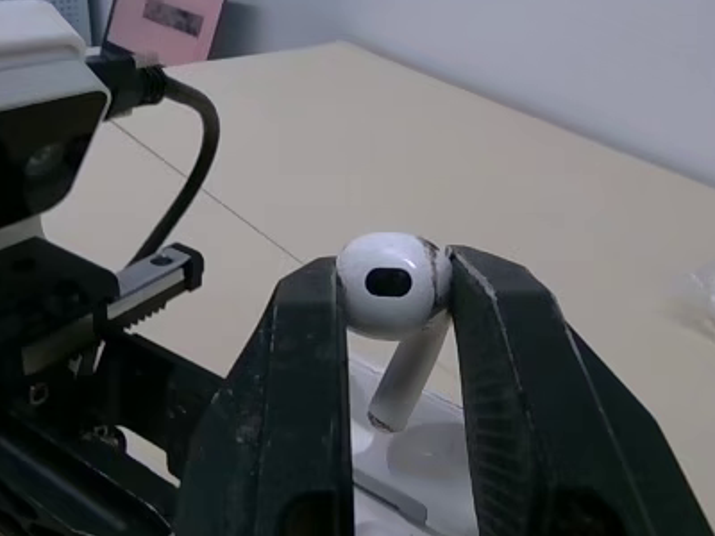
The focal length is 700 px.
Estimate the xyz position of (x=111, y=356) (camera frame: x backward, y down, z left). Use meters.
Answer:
(-0.173, 0.022, 0.061)

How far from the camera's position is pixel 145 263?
0.632 feet

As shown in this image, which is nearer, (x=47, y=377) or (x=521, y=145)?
(x=47, y=377)

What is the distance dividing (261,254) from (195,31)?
2.213ft

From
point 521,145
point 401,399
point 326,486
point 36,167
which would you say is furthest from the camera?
point 521,145

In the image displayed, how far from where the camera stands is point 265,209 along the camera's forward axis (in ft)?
1.629

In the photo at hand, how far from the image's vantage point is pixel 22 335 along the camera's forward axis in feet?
0.482

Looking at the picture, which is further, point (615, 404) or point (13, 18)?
point (13, 18)

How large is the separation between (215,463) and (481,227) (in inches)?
18.12

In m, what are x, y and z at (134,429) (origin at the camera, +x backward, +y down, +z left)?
(-0.172, 0.039, 0.055)

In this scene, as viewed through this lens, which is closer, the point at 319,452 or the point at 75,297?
the point at 319,452

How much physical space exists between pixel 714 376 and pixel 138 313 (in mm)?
340

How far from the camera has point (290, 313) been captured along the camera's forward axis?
0.262ft

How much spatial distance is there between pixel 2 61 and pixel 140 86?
47 millimetres

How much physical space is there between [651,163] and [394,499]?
61.6cm

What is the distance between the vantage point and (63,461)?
0.455 feet

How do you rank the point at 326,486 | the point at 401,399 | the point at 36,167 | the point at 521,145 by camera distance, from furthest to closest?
1. the point at 521,145
2. the point at 36,167
3. the point at 401,399
4. the point at 326,486

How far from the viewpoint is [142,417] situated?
0.171 meters

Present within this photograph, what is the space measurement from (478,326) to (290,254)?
1.221ft

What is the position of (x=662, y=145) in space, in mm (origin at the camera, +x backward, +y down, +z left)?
(-645, -114, -283)

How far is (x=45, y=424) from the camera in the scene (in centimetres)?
14.6

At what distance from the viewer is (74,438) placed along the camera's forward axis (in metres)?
0.142

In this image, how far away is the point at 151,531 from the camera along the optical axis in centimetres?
12.4
